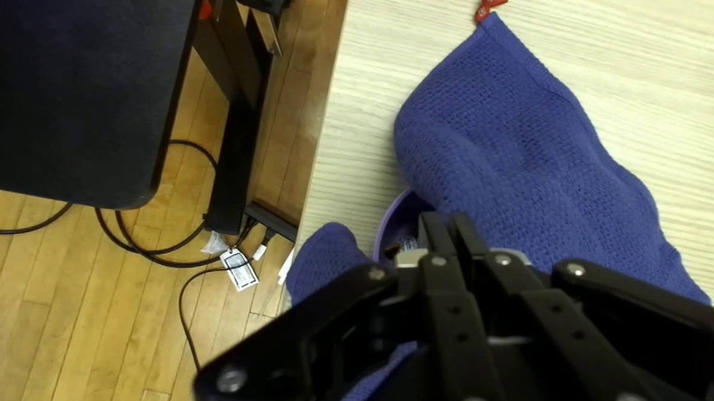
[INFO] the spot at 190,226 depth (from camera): 1.01 metres
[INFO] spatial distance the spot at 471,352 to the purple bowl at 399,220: 0.22 metres
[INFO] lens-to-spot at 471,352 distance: 0.08 metres
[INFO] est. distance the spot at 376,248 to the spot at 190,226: 0.82 metres
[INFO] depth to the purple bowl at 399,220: 0.30 metres
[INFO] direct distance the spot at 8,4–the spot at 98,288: 0.85 metres
